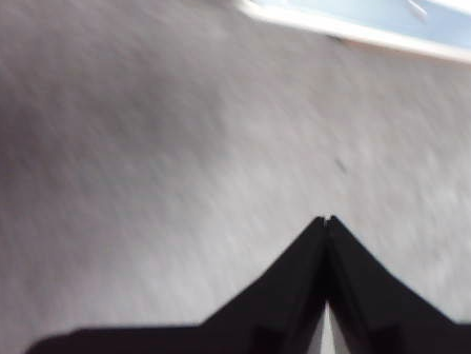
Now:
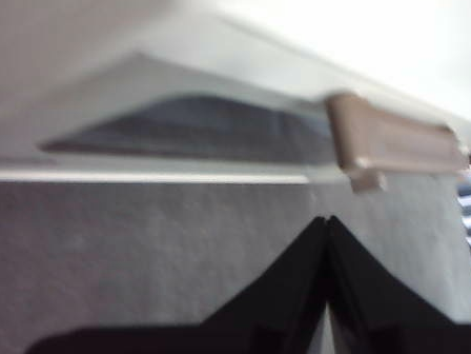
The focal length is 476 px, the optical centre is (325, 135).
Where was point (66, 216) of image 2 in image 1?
out of view
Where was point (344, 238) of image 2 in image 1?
on the gripper
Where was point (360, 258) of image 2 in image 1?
on the gripper
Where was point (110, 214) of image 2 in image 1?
out of view
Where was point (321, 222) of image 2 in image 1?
on the gripper
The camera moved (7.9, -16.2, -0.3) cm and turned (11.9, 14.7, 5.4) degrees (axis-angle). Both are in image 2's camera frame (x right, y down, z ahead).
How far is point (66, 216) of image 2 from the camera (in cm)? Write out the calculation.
Match in image 1: out of view, so can't triangulate
Depth ≈ 26.7 cm
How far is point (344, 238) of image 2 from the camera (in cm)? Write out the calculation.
Match in image 1: it moves with the camera, so can't triangulate
Depth ≈ 11.4 cm
